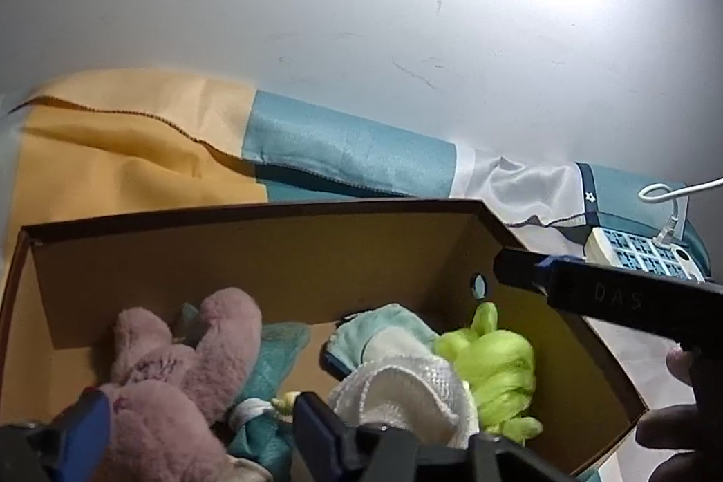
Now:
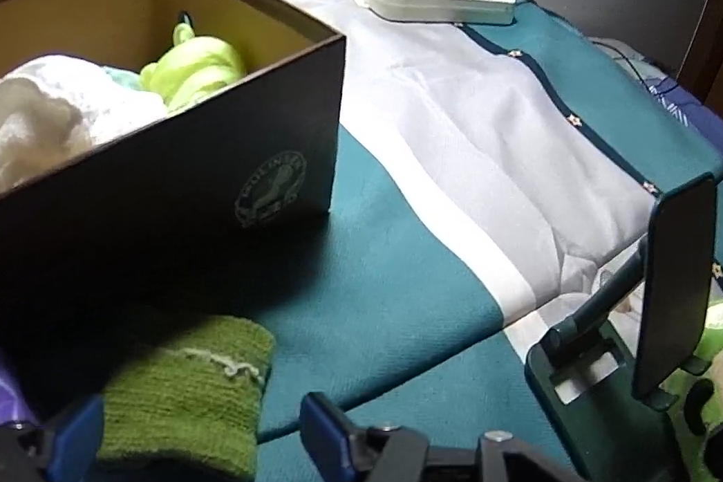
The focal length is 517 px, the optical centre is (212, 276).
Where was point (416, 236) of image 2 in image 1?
out of view
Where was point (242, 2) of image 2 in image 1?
[561, 319]
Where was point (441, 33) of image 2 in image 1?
hidden
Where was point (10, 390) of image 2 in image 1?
out of view
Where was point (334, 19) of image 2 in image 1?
hidden
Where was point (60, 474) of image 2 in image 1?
on the gripper
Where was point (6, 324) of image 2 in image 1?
out of view
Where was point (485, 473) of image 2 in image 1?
on the gripper
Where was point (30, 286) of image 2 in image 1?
out of view
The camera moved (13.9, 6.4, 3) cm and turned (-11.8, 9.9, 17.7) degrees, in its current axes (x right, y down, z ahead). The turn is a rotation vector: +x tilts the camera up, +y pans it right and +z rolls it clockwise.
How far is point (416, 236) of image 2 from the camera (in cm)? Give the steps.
Same point in image 1: out of view, so can't triangulate
Depth by eye ~ 27.4 cm
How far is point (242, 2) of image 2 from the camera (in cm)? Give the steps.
Same point in image 1: (561, 319)
Lens distortion: too large to triangulate
Depth by eye ~ 26.0 cm
